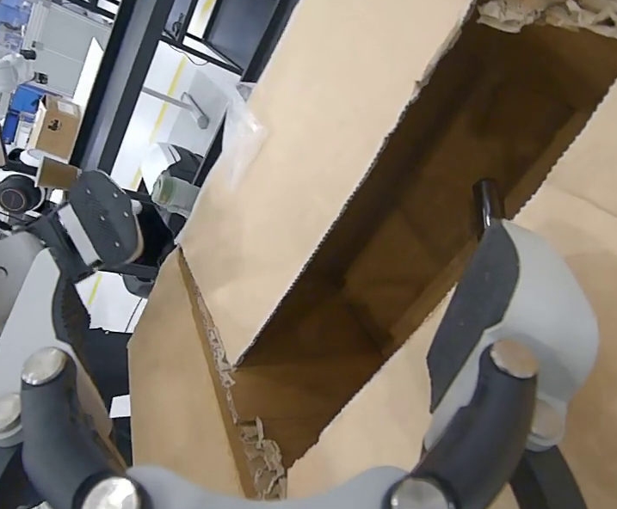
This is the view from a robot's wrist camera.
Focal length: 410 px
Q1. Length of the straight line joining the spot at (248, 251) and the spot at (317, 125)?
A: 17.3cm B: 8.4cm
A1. B

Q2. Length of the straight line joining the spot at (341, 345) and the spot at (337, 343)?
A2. 0.3cm

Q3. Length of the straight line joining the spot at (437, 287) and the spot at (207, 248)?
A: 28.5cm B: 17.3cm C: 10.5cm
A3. B

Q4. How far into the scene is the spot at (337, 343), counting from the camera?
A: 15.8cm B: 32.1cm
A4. B

